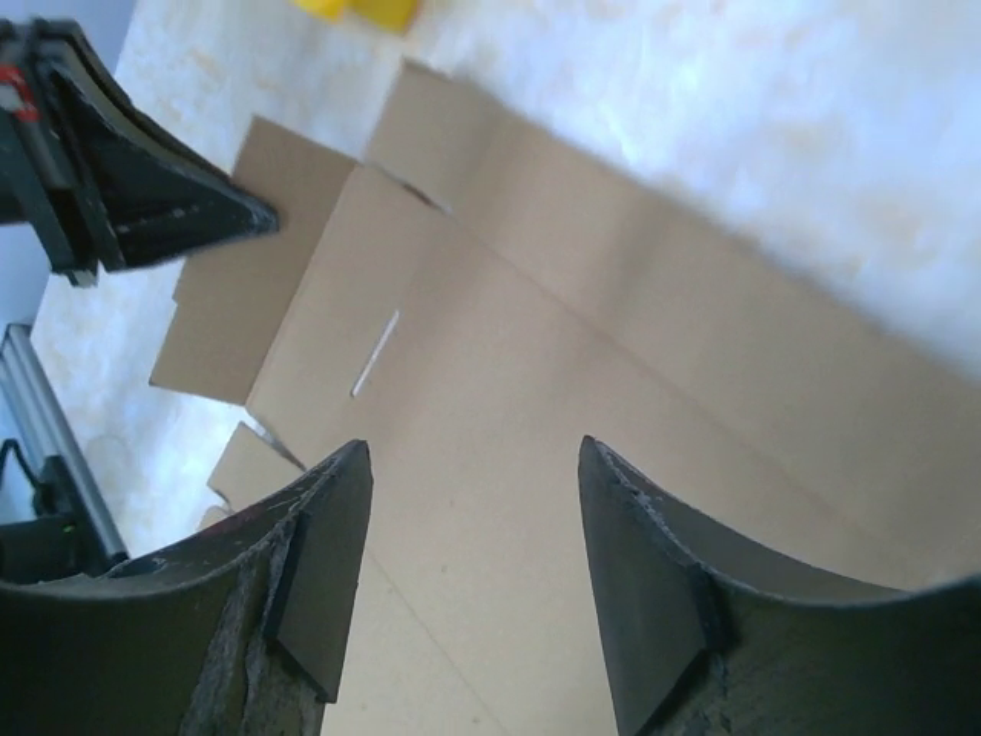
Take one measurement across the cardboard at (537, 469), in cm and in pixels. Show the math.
Physical size ≈ 24.2 cm
Opposite edges: (431, 638), (700, 215)
Size in the image = √((700 − 431)² + (638 − 215)²) = 501 px
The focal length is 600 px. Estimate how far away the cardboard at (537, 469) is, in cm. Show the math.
Depth = focal length × physical size ÷ size in the image = 600 × 24.2 ÷ 501 = 29.0 cm
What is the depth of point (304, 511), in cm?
9.7
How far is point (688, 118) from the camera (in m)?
0.246
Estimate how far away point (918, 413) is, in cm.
19.7
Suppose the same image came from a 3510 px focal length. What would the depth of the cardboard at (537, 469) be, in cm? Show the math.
Depth = focal length × physical size ÷ size in the image = 3510 × 24.2 ÷ 501 = 169.5 cm
